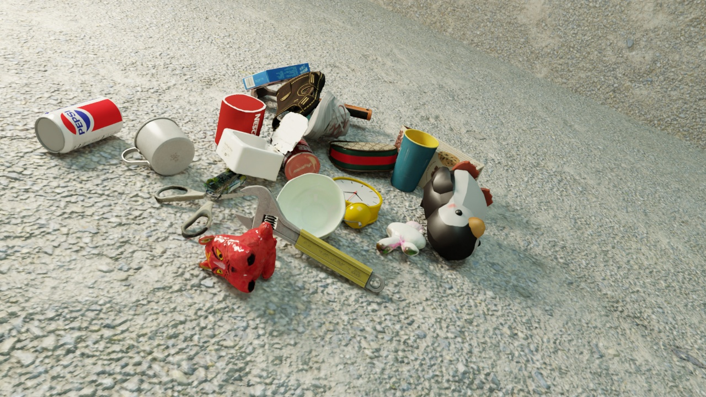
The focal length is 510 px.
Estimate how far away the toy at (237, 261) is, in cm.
73.8
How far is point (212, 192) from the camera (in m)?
0.821
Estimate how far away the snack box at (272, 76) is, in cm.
124.4
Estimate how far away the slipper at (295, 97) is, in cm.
116.5
